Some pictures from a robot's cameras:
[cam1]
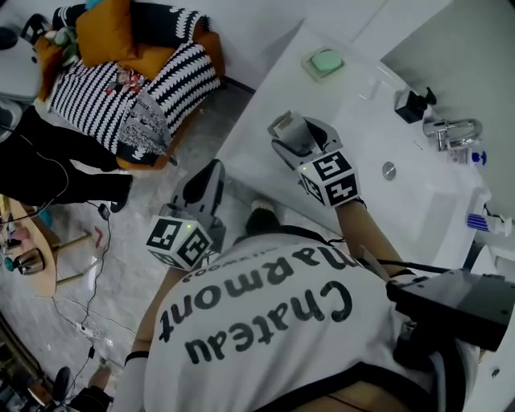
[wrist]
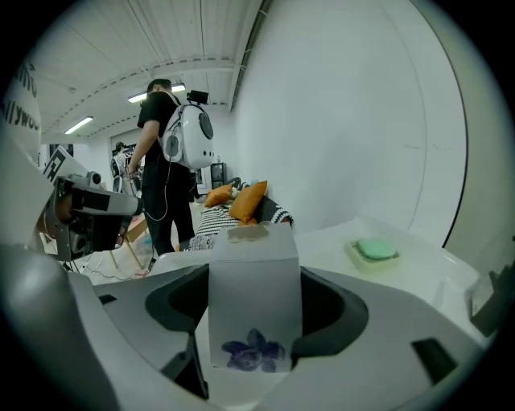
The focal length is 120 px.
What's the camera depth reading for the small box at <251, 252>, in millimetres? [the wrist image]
around 98 mm
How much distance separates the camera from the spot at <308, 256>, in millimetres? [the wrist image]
around 207 mm
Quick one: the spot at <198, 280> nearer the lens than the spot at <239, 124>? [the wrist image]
yes
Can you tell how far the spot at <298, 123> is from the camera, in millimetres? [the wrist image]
around 521 mm
